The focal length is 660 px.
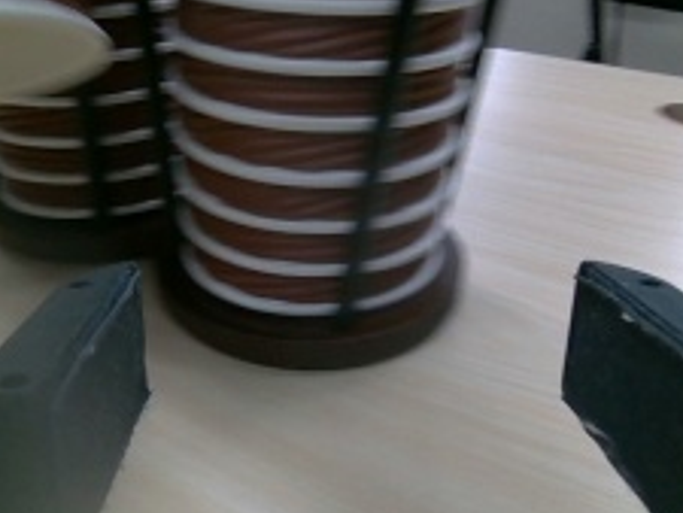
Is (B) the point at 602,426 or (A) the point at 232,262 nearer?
(B) the point at 602,426

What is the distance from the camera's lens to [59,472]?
67 millimetres

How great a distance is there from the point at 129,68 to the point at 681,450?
0.647 feet

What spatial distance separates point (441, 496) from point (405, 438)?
0.019 meters

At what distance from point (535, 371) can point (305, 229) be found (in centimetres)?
8.3

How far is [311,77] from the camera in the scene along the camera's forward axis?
16.0cm

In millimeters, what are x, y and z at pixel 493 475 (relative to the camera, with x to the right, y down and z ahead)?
(38, 55, 168)

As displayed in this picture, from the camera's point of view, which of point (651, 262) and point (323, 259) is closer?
point (323, 259)

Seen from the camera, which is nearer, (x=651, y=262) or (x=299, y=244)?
(x=299, y=244)

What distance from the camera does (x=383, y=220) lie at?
7.25 inches

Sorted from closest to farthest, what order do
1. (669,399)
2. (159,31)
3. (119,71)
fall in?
(669,399) → (159,31) → (119,71)

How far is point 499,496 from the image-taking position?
16.2cm

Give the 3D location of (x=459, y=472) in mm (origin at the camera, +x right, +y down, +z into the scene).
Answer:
(30, 54, 168)

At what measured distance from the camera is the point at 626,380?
0.091 m

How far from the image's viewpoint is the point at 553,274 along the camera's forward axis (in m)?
0.250

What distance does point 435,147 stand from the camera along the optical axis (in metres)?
0.185

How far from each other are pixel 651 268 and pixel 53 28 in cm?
22.3

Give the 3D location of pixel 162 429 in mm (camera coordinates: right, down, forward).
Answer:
(-48, 46, 173)

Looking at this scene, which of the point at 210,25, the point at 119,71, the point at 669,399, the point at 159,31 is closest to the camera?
the point at 669,399

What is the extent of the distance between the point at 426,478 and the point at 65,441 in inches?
4.52

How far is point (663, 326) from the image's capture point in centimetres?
8.5

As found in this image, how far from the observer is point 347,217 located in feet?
0.590

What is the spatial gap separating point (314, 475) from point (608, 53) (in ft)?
5.054
